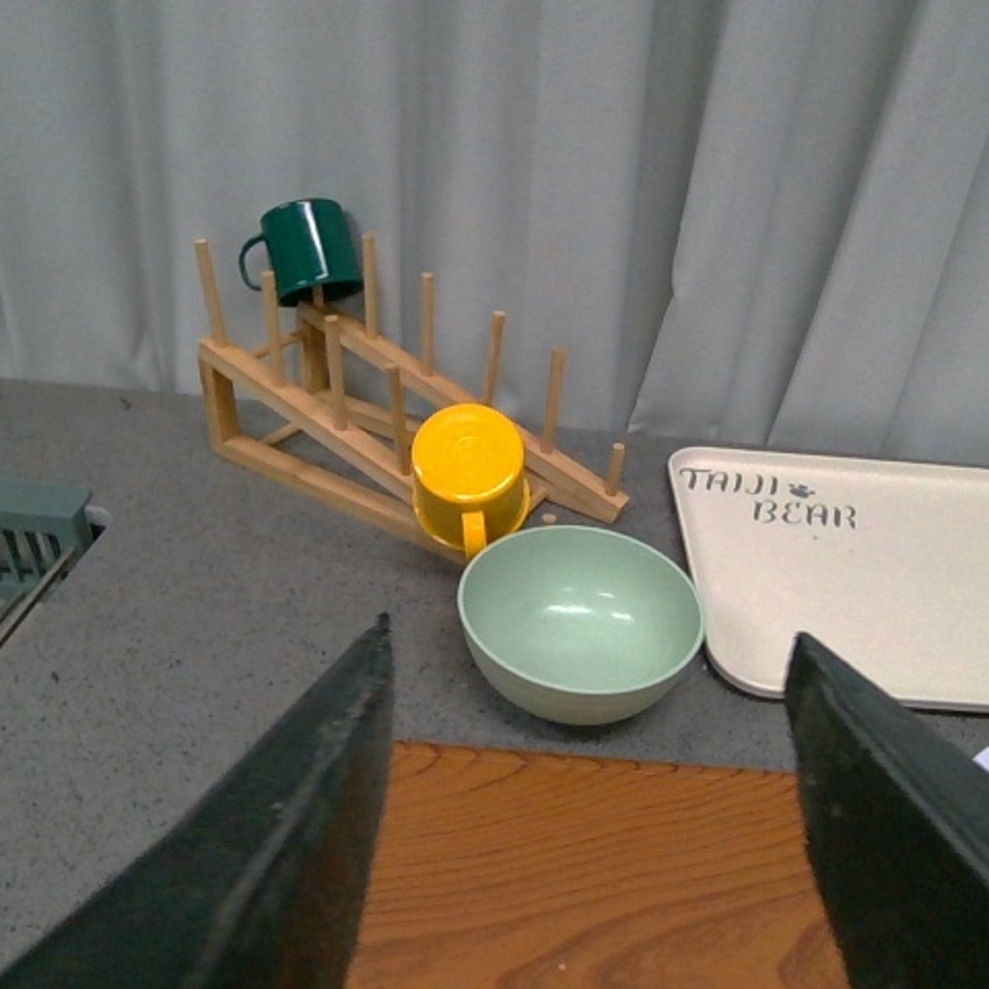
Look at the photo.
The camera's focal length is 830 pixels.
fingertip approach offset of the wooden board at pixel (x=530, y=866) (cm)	16.4
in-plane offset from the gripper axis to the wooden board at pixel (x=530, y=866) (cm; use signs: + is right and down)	0.2, 26.3
